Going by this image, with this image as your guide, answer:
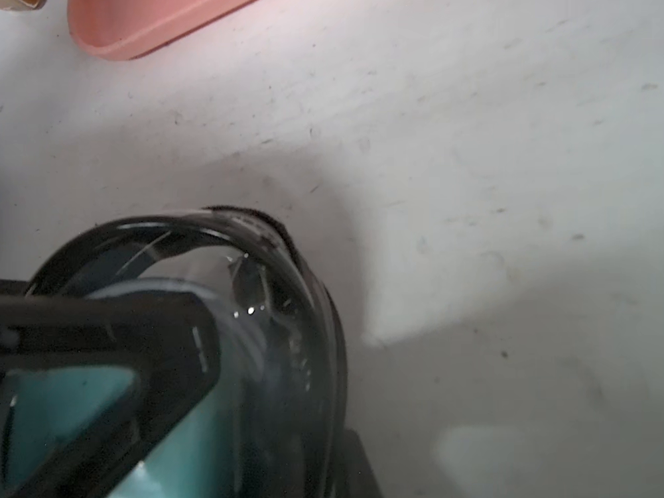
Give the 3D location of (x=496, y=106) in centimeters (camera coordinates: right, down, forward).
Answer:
(3.8, -3.1, 10.3)

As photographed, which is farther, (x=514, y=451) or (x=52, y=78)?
(x=52, y=78)

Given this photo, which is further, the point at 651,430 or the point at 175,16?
the point at 175,16

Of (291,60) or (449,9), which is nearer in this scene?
(449,9)

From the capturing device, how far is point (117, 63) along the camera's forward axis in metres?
0.18

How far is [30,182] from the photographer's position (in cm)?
19.3

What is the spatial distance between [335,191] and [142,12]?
0.12m

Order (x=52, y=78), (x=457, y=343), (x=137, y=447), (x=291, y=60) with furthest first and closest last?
(x=52, y=78), (x=291, y=60), (x=457, y=343), (x=137, y=447)

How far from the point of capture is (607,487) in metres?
0.09

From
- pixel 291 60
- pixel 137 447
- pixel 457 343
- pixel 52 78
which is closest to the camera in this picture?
pixel 137 447

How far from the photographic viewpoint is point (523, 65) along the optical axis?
0.10m

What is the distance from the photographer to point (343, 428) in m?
0.11

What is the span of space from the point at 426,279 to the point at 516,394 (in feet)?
0.09

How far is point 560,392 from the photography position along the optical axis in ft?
0.30

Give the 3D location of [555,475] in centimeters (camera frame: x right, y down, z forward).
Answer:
(4.3, 4.0, 9.1)

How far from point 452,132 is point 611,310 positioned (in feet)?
0.16

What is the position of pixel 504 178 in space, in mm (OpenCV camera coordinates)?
(39, -15, 101)

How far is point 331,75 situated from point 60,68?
0.492 ft

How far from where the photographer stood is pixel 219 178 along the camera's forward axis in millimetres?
139

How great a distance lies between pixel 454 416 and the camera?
0.10m

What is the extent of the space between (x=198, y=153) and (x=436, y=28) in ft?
0.27

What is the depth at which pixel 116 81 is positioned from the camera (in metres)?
0.17

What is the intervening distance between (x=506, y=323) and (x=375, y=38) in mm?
77
